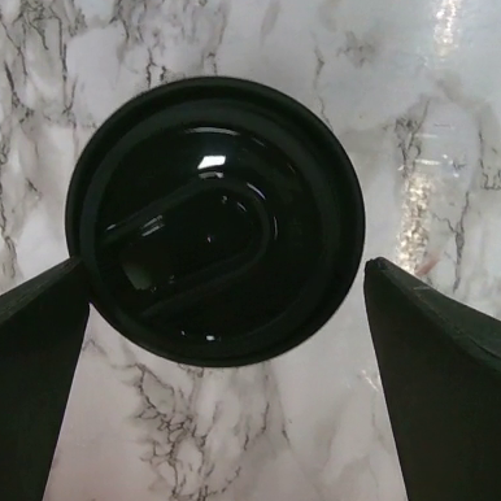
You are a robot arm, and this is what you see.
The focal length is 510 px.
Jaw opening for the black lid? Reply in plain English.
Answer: The width of the black lid is 8.5 centimeters.
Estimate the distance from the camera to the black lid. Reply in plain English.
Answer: The distance from the camera to the black lid is 14.0 centimeters.
